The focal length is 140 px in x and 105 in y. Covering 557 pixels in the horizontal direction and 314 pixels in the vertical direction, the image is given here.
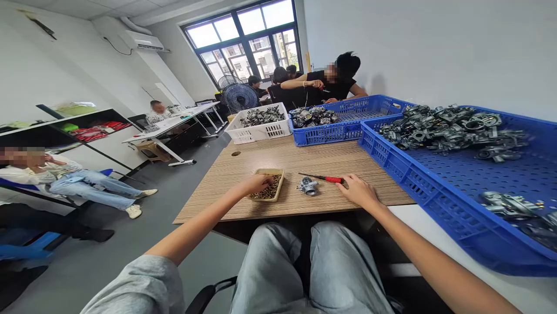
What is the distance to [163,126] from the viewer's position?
6.659 ft

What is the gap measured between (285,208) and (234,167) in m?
0.389

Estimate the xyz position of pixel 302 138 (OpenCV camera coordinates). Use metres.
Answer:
(0.111, -0.122, 0.717)

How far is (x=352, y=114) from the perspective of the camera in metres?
0.984

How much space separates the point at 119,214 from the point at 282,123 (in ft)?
8.139

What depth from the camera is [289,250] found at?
565 millimetres

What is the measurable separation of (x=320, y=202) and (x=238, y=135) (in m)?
0.735

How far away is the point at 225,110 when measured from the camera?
405.1cm

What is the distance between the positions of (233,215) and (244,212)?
3.6 cm

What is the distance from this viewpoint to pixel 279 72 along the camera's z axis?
5.813 ft

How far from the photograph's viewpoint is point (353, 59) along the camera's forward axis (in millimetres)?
971

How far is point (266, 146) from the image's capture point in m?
0.870

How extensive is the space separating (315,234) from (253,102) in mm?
1825

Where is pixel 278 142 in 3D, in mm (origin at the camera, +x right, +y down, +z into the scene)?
(-23, -116, 893)

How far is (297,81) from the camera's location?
1.191 m

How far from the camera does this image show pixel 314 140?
0.736 m

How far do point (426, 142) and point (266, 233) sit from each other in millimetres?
808

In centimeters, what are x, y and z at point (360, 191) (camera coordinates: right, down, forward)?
(23.1, 13.8, 40.5)
